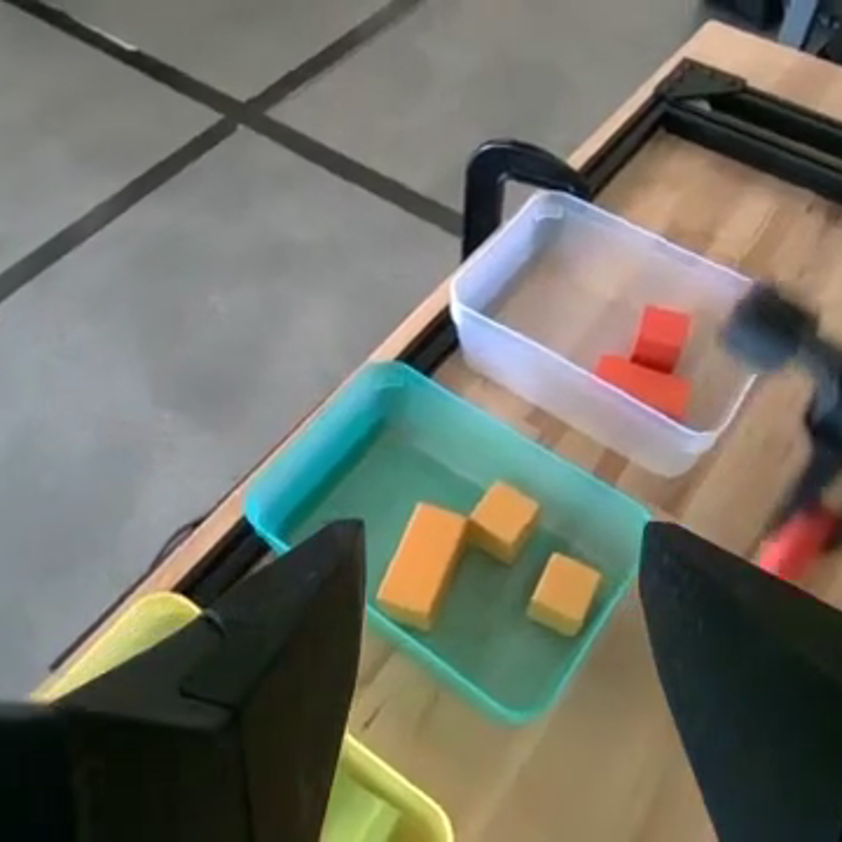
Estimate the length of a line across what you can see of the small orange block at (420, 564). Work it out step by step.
Real size ≈ 3.1 cm
Edge pixels: (396, 554), (450, 577)
Size in the image = sqrt((450 - 396)^2 + (577 - 554)^2) = 59 px
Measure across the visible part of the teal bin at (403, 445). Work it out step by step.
Real size ≈ 19.7 cm
Edge pixels: (300, 432), (600, 632)
Size in the image = sqrt((600 - 300)^2 + (632 - 432)^2) = 361 px
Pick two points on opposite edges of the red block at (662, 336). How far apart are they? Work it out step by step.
Real size ≈ 3.9 cm
Edge pixels: (654, 367), (669, 310)
Size in the image = sqrt((669 - 654)^2 + (367 - 310)^2) = 59 px
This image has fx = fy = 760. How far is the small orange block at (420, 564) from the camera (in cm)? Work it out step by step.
Depth = focal length * real size / size in the image = 760 * 3.1 / 59 = 39.9 cm
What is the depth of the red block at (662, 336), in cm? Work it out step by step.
Depth = focal length * real size / size in the image = 760 * 3.9 / 59 = 50.2 cm
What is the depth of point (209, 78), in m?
2.156
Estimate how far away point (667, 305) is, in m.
0.531
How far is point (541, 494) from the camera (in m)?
0.443
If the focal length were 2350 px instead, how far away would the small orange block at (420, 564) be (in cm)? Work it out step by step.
Depth = focal length * real size / size in the image = 2350 * 3.1 / 59 = 123.5 cm
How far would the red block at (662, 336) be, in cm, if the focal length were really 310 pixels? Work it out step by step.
Depth = focal length * real size / size in the image = 310 * 3.9 / 59 = 20.5 cm
